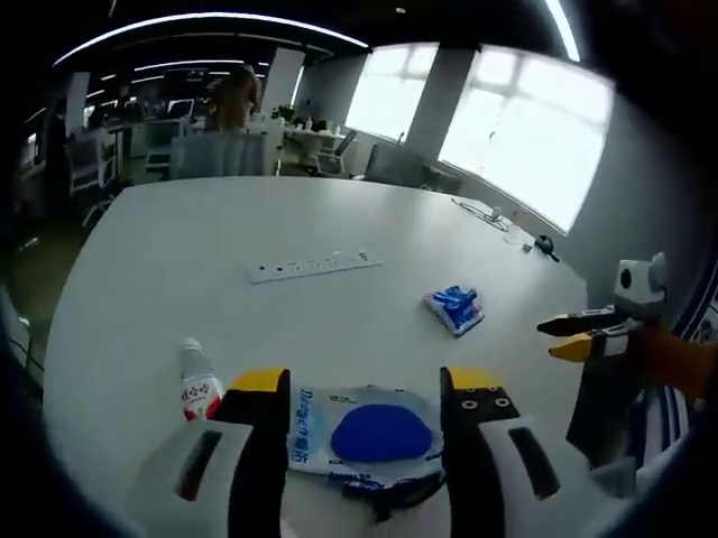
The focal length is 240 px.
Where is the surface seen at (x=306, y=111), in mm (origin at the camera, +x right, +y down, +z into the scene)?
(-1480, -3913, 4894)

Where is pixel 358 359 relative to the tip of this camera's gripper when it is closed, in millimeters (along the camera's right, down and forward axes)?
(-7, 81, 192)

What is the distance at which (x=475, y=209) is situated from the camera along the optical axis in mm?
1460

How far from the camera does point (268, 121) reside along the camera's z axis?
2897 millimetres

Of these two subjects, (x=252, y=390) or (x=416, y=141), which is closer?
(x=252, y=390)

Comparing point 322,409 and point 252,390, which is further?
point 322,409

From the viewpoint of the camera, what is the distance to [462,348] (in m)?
0.386

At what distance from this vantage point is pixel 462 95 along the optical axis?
2.121 m

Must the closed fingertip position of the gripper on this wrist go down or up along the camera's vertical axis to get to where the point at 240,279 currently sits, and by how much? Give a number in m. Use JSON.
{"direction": "up", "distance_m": 0.027}

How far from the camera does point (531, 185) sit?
5.971 ft

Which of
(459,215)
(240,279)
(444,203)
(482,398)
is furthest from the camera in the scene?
(444,203)

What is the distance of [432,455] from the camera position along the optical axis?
0.188m

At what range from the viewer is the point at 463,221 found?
3.557ft

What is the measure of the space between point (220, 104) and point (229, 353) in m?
2.517

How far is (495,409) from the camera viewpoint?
63 mm

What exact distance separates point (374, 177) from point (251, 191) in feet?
5.380

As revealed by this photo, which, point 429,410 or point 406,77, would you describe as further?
point 406,77

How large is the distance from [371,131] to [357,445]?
4.063m

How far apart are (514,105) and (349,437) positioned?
9.534 feet

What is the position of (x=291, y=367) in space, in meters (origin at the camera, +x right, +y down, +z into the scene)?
(-0.096, 0.130, 0.274)

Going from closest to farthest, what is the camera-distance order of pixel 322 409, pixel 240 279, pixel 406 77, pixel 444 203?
pixel 322 409 < pixel 240 279 < pixel 444 203 < pixel 406 77

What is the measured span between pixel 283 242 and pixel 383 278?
0.759 ft

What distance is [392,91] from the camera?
9.727ft

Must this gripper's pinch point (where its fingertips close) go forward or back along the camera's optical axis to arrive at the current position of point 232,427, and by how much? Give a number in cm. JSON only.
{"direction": "back", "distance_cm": 6.9}

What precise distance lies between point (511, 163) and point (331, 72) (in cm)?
456.1

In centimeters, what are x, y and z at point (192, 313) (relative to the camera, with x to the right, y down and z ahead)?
(-25.9, 7.0, 27.9)

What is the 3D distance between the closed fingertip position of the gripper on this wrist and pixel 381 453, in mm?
157
